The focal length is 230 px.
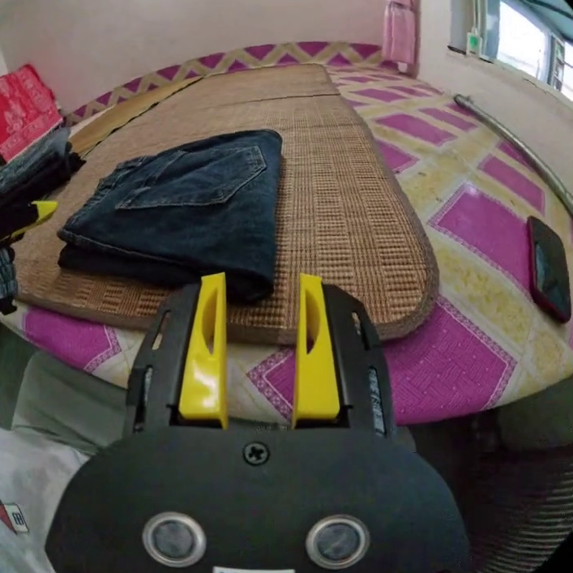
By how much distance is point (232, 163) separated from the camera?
1.117 feet

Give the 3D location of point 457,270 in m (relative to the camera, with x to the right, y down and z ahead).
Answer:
(0.249, -0.021, 0.282)

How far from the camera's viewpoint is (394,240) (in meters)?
0.299

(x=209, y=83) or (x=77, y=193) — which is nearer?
(x=77, y=193)

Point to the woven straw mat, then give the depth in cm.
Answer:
(334, 190), 36.7 cm

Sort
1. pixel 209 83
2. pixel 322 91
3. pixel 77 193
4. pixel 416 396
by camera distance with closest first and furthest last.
pixel 416 396
pixel 77 193
pixel 322 91
pixel 209 83

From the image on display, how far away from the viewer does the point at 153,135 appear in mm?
623

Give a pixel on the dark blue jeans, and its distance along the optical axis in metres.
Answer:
(187,209), 0.291 metres

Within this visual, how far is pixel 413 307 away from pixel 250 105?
34.58 inches

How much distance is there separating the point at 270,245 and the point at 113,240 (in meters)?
0.246

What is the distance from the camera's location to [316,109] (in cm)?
61.7

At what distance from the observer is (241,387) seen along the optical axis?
225mm

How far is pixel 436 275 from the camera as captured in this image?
0.863ft

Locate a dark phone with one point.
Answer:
(551,268)

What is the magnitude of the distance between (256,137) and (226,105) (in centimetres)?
60.0

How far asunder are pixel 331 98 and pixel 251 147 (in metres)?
0.630

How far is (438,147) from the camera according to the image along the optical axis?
1.567 feet

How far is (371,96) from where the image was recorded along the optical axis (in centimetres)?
74.1

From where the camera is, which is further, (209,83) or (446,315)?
(209,83)

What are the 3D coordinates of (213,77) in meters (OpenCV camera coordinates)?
(-0.586, -1.807, 1.401)
